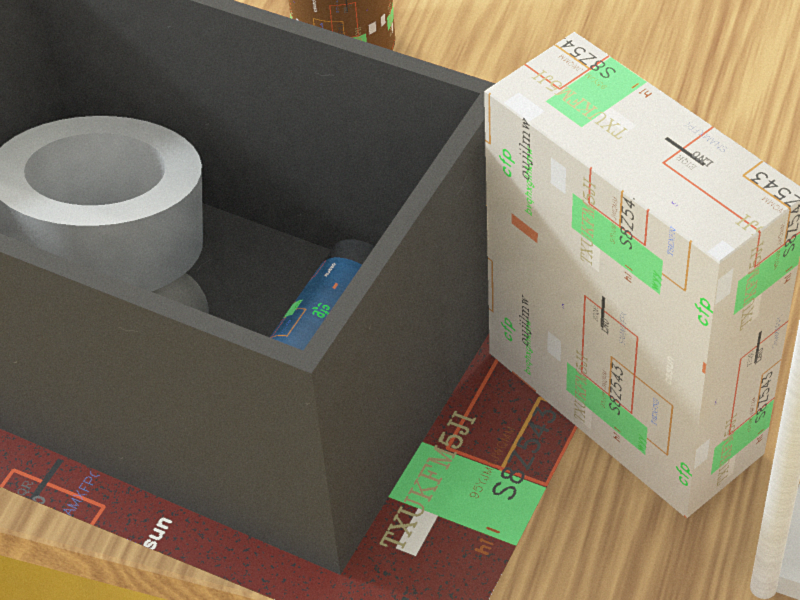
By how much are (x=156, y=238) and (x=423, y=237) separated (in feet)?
0.54

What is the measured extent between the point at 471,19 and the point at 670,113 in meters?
0.37

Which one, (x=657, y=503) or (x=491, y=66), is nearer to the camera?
(x=657, y=503)

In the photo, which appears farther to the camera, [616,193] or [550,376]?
[550,376]

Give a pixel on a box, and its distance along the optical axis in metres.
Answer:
(637,268), 0.846 metres

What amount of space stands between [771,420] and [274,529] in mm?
274

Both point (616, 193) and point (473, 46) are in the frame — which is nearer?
point (616, 193)

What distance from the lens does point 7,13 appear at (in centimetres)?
101.4

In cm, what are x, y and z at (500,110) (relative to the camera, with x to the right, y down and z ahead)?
(4.8, -9.0, 86.4)

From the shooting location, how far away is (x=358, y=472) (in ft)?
2.98

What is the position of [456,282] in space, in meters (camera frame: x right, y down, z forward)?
(0.029, -0.009, 0.947)

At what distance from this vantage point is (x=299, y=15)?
1140 millimetres

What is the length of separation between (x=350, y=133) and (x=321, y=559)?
22.9 cm

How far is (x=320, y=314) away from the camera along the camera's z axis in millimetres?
981

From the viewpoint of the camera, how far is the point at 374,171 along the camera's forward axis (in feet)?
3.28

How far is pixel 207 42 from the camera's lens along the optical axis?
38.89 inches

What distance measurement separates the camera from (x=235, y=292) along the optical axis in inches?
41.58

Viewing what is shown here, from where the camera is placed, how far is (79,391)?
92.6cm
